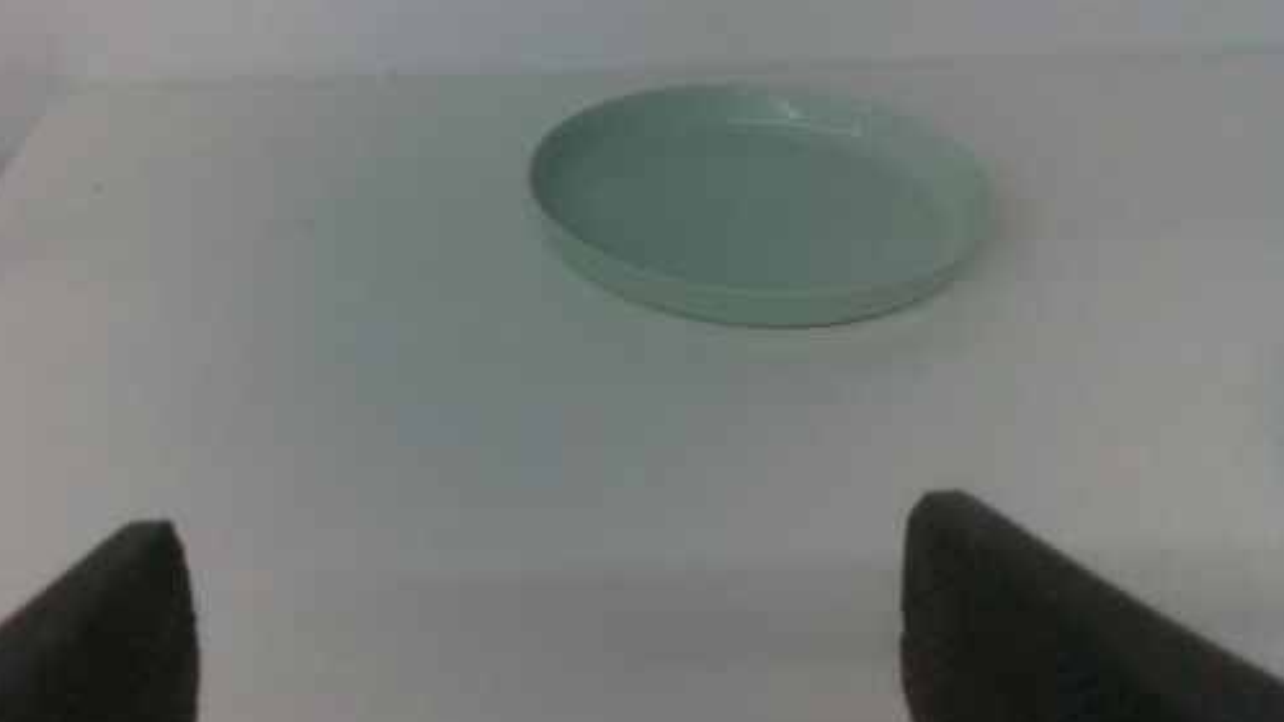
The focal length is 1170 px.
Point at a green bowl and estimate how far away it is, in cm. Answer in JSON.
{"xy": [759, 204], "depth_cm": 50.0}
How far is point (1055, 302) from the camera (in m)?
0.438
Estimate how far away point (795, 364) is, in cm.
40.6
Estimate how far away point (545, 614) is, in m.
0.310
